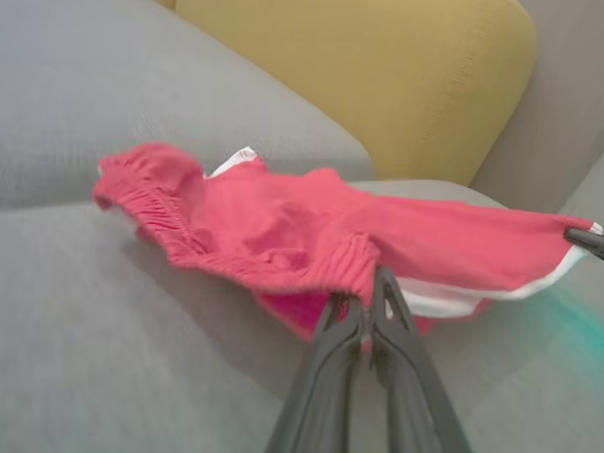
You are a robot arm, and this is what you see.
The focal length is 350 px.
Say the depth of the grey sofa seat at <46, 350>. I need it in cm.
Answer:
15.8 centimetres.
depth from camera for the surface at <371, 167>
I need it in cm.
Answer:
71.0 centimetres.
I want to know how far the surface at <511, 313> is from the camera. I need it in cm.
Answer:
27.4 centimetres.
For this image, is the surface at <359, 140> less than 30 centimetres away from the camera?
Answer:
No.
How far is the surface at <546, 113> from me, looking through this camera, in cm?
Answer:
72.2 centimetres.
Find the distance between the grey sofa seat at <46, 350> and the surface at <359, 140>. I need it in cm.
Answer:
64.5 centimetres.
Which of the surface at <146, 415> and the surface at <363, 95> is at the front, depth-wise?
Answer:
The surface at <146, 415>.
